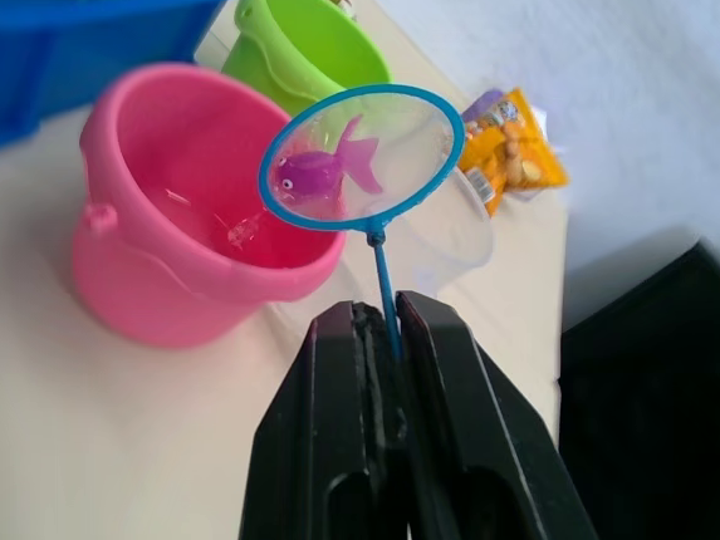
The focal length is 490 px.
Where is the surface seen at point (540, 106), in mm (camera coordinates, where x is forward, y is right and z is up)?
(724, 266, 242)

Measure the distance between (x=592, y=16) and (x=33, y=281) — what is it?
71.1 centimetres

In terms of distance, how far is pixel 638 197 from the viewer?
0.76m

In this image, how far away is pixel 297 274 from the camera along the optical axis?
20.0cm

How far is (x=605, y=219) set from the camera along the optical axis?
0.79 m

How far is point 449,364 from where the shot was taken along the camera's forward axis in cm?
6.7

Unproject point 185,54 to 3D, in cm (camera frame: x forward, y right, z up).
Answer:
(32.3, -11.6, 14.3)

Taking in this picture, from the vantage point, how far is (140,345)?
228 millimetres

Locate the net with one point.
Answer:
[363, 158]

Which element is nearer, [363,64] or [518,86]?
[363,64]

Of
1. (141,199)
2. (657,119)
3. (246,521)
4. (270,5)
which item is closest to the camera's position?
(246,521)

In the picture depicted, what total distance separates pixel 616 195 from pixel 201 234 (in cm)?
70.2

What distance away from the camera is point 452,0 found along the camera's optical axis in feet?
2.25

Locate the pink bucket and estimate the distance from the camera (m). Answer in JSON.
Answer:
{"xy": [190, 211], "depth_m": 0.270}

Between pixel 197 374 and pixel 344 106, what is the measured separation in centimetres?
14.4

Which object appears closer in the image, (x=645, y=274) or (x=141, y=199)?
(x=141, y=199)

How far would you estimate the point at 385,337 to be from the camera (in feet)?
0.26

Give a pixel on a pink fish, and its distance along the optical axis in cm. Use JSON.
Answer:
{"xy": [323, 167], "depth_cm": 18.7}

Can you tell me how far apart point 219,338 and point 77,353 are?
6.4cm

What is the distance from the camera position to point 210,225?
0.893 ft
